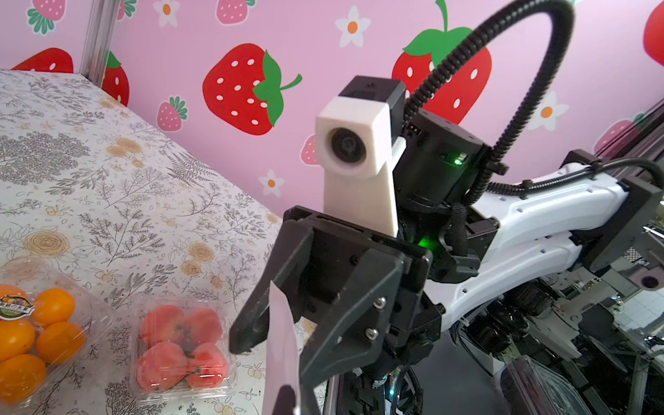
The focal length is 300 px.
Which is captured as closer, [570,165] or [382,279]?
[382,279]

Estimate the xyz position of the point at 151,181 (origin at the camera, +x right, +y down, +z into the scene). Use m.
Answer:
(-0.311, -0.041, 0.487)

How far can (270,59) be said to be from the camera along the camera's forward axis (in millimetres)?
618

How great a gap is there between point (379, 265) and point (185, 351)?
8.55 inches

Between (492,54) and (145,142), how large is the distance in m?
0.65

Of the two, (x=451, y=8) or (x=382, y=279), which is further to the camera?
(x=451, y=8)

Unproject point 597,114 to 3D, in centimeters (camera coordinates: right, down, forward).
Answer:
(43.9, -14.4, 56.6)

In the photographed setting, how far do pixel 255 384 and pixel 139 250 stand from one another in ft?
0.72

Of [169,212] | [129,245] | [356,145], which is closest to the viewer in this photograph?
[356,145]

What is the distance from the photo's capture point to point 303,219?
188 mm

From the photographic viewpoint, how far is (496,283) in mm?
337

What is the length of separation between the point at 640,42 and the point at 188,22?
78.6 centimetres

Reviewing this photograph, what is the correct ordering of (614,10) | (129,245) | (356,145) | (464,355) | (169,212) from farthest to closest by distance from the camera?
1. (464,355)
2. (614,10)
3. (169,212)
4. (129,245)
5. (356,145)

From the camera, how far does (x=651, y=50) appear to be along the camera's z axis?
1.746ft

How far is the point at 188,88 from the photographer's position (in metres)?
0.66

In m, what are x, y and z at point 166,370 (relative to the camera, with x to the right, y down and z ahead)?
(-0.145, 0.133, 0.241)

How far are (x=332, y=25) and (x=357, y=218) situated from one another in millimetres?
510

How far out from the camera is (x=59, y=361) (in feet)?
0.70

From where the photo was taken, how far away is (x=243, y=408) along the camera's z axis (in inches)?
11.48

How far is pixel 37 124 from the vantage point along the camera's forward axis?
430 mm

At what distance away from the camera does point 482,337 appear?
68.5 cm

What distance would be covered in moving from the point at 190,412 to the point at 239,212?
359 millimetres

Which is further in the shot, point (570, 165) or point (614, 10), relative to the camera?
point (614, 10)
